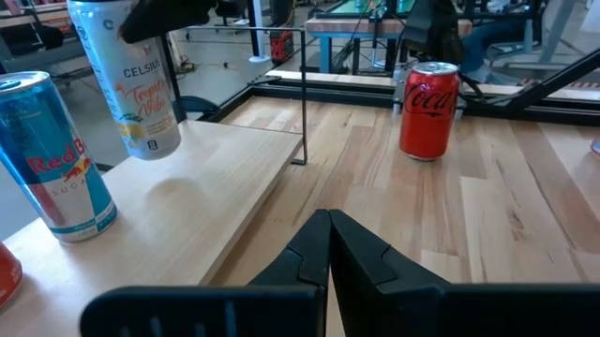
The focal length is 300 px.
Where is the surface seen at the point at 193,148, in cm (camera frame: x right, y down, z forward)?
(-14.1, -3.0, 39.6)

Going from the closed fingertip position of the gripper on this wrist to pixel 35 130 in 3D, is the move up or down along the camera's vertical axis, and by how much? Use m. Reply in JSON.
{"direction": "up", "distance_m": 0.048}

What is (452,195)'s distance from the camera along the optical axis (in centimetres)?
36.4

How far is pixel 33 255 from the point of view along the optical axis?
9.90 inches

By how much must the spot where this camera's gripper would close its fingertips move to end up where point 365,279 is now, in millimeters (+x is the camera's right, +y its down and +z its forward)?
(3, 4, -46)

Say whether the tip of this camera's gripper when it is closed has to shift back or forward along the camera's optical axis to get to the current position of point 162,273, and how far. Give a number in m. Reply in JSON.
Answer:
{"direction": "forward", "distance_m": 0.123}

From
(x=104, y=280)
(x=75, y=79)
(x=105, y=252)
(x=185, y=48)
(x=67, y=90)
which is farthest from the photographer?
(x=185, y=48)

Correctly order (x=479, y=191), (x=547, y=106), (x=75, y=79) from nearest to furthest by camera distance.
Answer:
(x=479, y=191) → (x=547, y=106) → (x=75, y=79)

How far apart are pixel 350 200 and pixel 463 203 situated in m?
0.131

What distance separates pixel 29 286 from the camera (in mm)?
225

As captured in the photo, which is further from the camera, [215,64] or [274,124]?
[215,64]

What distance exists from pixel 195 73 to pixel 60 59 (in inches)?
53.20

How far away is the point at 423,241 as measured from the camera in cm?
30.6

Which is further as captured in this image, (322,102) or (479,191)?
(322,102)

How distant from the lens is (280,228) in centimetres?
33.0

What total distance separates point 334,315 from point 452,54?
1.515ft

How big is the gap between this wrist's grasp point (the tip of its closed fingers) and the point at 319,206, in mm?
250

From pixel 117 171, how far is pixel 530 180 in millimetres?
507

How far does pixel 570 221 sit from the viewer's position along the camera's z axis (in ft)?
1.052

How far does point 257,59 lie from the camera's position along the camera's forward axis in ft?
13.757

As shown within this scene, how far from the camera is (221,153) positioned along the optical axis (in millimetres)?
382

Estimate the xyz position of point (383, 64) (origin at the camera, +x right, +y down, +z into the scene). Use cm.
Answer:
(77.0, -100.9, 284.6)

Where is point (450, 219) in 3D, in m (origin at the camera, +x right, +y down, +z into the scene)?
(0.163, 0.053, 0.331)

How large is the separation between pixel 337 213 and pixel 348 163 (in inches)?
13.33

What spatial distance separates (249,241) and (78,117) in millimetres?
3371

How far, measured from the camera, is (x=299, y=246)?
2.93 inches

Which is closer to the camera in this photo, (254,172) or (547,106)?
(254,172)
